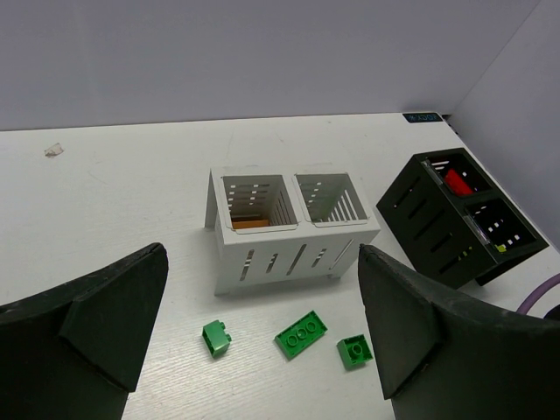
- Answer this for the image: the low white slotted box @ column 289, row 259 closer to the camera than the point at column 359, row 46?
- Yes.
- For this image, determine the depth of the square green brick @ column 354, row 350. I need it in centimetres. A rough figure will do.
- 44cm.
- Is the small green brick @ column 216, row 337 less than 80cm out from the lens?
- Yes.
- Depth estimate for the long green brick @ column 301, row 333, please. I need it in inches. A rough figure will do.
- Looks like 17in.
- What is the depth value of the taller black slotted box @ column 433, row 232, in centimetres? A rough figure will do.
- Somewhere near 50cm.
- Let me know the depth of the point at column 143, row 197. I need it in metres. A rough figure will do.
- Roughly 0.51m from the viewpoint.
